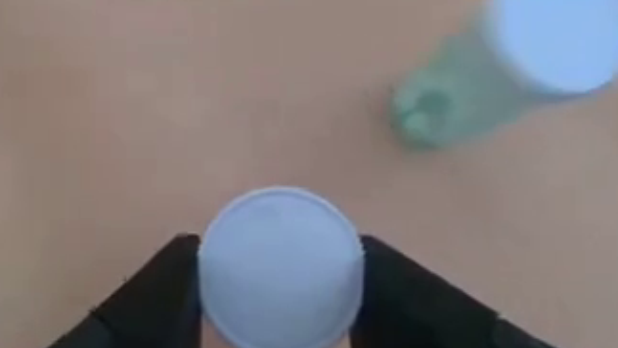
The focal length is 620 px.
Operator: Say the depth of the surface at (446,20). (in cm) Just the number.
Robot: 18.3
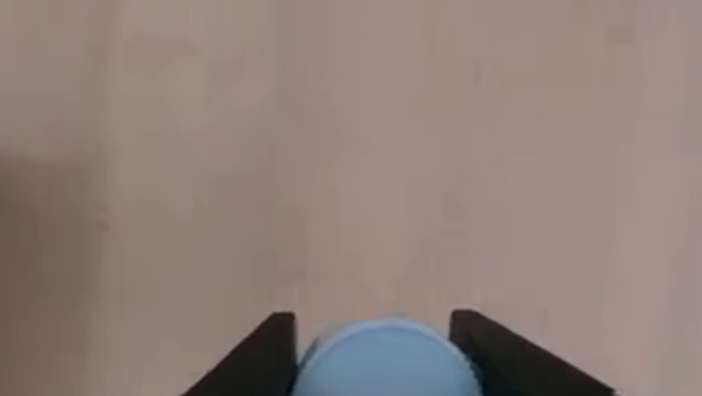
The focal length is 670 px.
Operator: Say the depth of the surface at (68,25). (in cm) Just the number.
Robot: 19.7
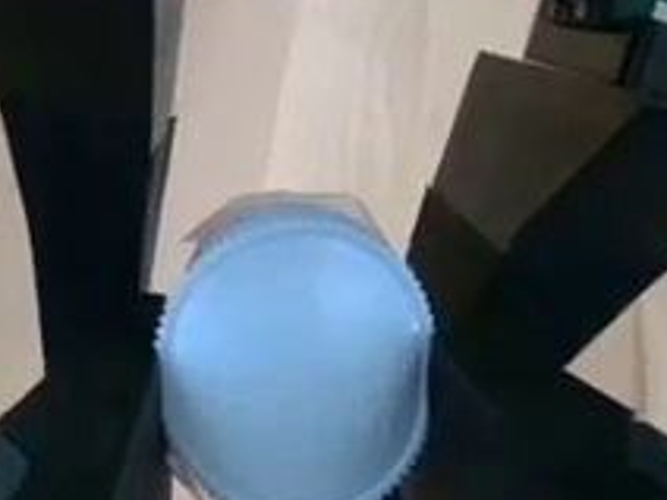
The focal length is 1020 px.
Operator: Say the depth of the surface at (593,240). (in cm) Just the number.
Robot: 11.0
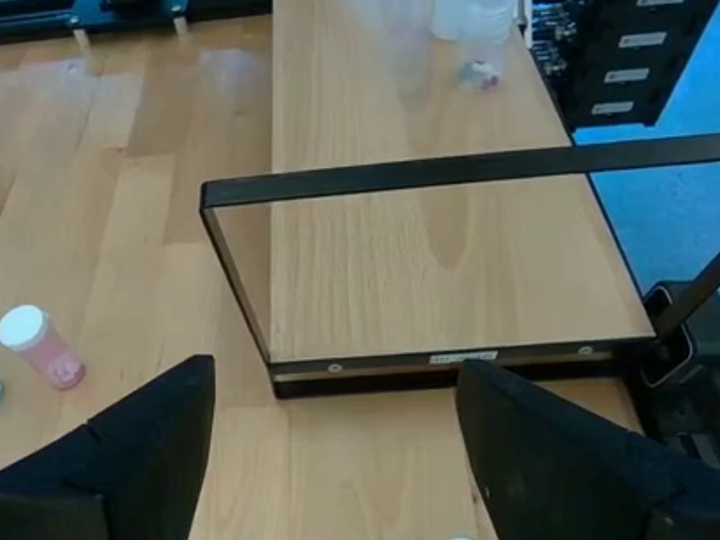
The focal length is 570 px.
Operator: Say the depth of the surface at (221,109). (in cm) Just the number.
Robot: 50.5
